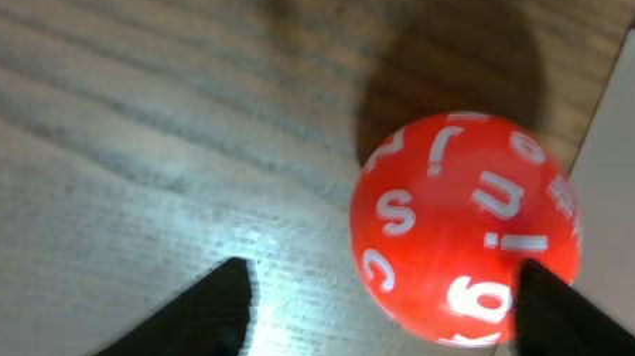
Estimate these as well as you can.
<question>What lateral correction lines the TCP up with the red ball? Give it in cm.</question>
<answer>Right by 2.2 cm</answer>
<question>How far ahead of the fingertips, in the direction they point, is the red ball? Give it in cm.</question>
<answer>Approx. 1.3 cm</answer>
